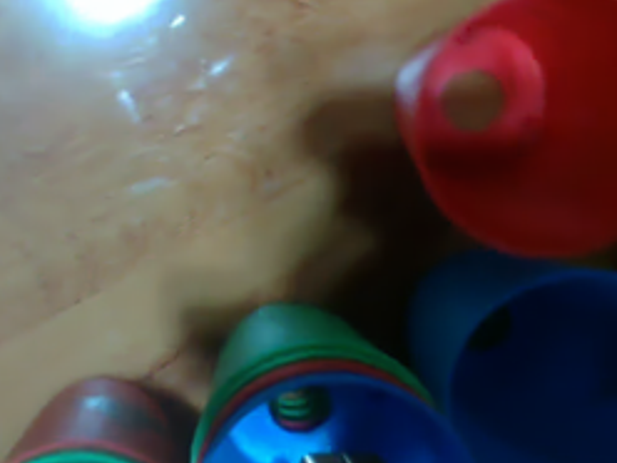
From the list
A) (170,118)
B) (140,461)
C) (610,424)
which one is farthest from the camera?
(170,118)

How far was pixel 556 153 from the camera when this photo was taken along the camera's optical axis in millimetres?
395

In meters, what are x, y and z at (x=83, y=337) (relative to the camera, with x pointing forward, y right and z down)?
(0.412, -0.083, 0.040)

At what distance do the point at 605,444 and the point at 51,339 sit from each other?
19.4 centimetres

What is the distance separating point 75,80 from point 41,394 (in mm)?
118

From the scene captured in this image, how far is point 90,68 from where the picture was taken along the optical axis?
39.6cm

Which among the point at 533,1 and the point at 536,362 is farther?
the point at 536,362

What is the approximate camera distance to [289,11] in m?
0.401

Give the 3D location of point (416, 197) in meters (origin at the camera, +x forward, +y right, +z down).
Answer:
(0.417, 0.039, -0.012)

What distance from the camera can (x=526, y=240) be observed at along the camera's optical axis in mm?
337

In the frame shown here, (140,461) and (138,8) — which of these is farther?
(138,8)

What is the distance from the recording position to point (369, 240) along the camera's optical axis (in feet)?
1.372

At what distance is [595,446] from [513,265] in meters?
0.067

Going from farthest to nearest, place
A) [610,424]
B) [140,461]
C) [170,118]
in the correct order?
[170,118] > [610,424] > [140,461]

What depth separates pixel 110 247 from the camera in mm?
408

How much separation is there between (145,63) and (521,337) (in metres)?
0.168

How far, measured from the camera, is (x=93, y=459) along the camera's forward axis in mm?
312

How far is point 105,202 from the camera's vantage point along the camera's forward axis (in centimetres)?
40.5

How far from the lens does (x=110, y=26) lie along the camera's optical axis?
394 mm

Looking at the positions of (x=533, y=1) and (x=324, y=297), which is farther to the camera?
(x=324, y=297)

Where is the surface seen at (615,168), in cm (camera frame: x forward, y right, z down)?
(35.9, 9.2, -1.9)

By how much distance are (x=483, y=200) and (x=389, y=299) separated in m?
0.062

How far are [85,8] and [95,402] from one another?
0.138m
